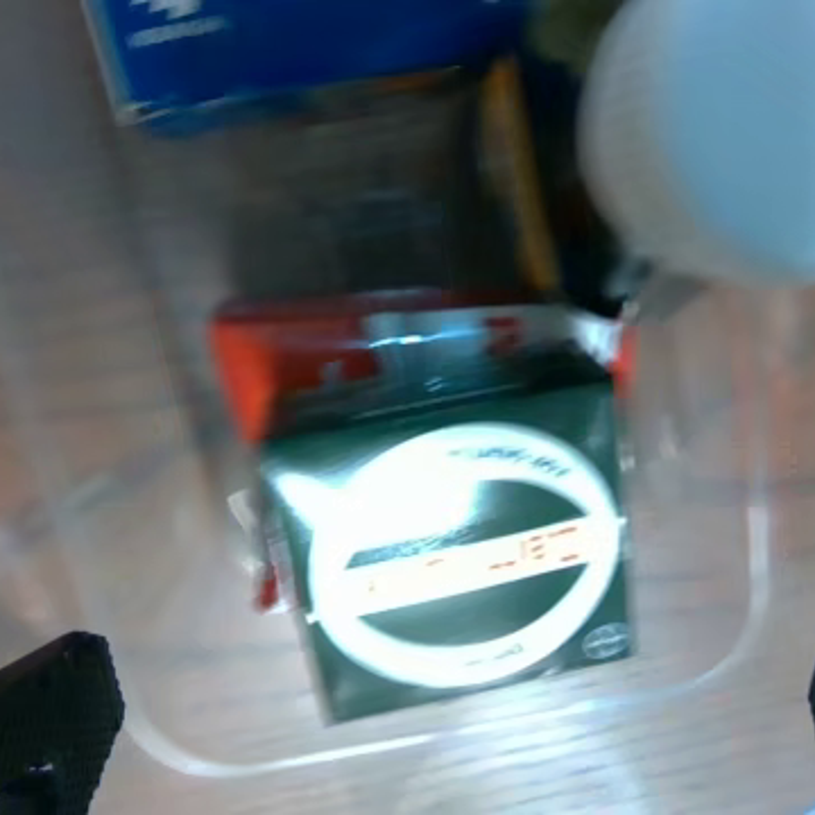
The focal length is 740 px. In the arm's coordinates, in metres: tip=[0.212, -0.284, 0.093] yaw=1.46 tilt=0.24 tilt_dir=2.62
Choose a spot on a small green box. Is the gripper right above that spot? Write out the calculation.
Small green box: at (444, 505)
Where the gripper would land: (416, 527)
Error right in the picture ≈ 0.006 m
Error up in the picture ≈ 0.004 m
Picture right, in the arm's axes = (cos(yaw), sin(yaw)) = (cos(1.46), sin(1.46)) = (0.111, 0.994)
Picture up, in the arm's axes = (-sin(yaw), cos(yaw)) = (-0.994, 0.111)
Move = error right × picture right + error up × picture up = 0.006 × (0.111, 0.994) + 0.004 × (-0.994, 0.111) = (-0.003, 0.006) m
Goal = tip + move = (0.212, -0.284) + (-0.003, 0.006) = (0.209, -0.278) m
Distance to move = √((-0.003)² + 0.006²) = 0.007 m
Lined up (within 0.02 m)? 0.007 < 0.02, so yes
